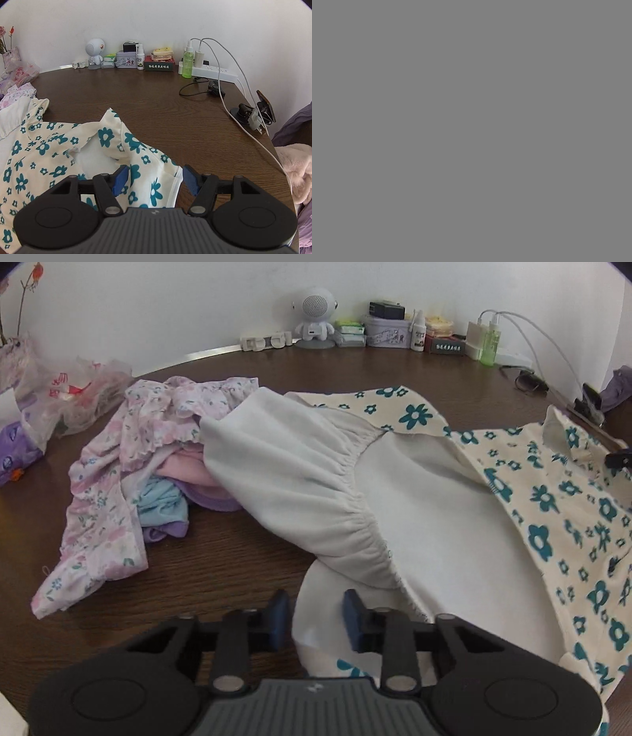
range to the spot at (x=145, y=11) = 41 cm
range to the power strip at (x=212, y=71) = 44 cm
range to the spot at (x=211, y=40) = 46 cm
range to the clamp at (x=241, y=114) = 29 cm
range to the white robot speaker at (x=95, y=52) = 49 cm
